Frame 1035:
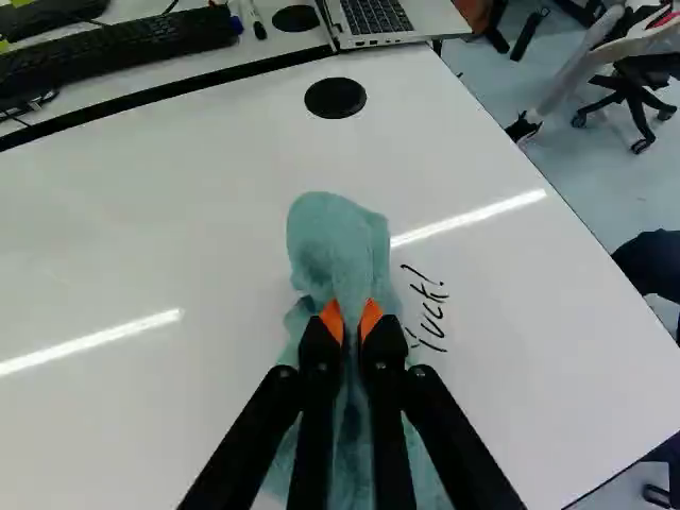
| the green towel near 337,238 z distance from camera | 0.151 m |
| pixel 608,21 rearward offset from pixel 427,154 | 0.555 m |
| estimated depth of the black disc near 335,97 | 0.366 m |
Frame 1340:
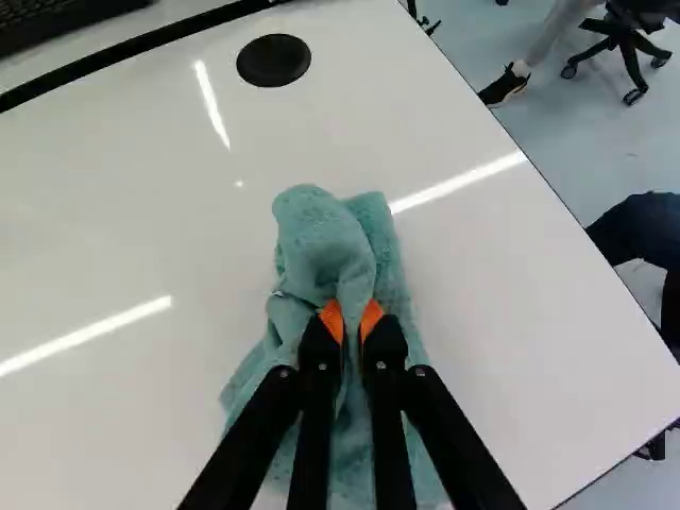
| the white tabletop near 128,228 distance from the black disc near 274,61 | 0.251 m |
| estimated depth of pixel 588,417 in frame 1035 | 0.208 m |
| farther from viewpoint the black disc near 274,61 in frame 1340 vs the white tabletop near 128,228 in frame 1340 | The black disc |
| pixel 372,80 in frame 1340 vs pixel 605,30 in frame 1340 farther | Pixel 605,30 in frame 1340 |
